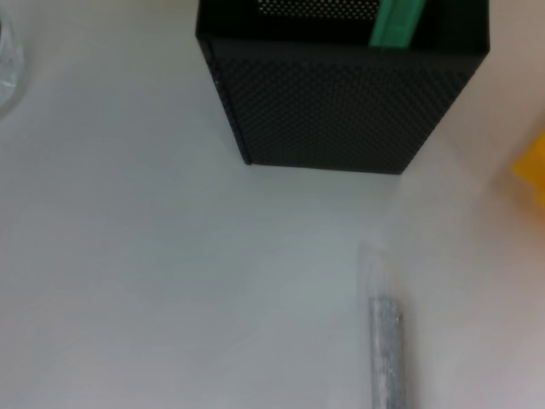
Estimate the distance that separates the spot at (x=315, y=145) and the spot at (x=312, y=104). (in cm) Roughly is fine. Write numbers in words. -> four centimetres
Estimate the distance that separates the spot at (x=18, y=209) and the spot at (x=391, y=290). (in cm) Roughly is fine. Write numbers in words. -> seventeen centimetres
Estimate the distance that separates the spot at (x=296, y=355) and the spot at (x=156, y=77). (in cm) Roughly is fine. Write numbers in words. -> fourteen centimetres
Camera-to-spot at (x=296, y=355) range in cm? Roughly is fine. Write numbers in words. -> twenty-one centimetres
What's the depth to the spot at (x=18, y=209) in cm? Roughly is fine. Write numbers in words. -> twenty-three centimetres
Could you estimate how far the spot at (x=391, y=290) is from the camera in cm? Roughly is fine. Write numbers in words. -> twenty-two centimetres
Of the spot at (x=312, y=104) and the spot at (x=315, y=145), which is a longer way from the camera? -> the spot at (x=315, y=145)
